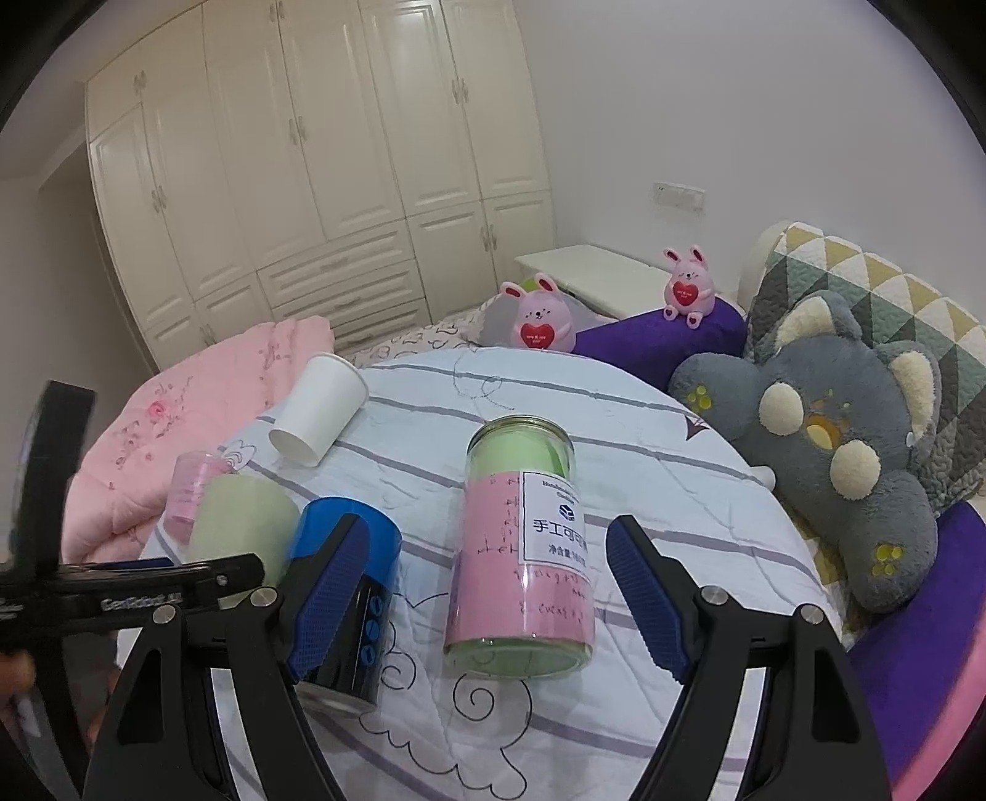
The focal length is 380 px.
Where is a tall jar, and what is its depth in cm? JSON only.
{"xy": [522, 613], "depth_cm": 12.8}
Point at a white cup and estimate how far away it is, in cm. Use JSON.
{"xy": [330, 390], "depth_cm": 31.0}
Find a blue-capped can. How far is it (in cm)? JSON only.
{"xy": [344, 683], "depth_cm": 12.5}
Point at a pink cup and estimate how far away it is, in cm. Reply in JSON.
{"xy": [196, 468], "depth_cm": 24.7}
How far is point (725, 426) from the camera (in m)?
0.594
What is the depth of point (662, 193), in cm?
105.0
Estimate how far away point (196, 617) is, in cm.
6.0
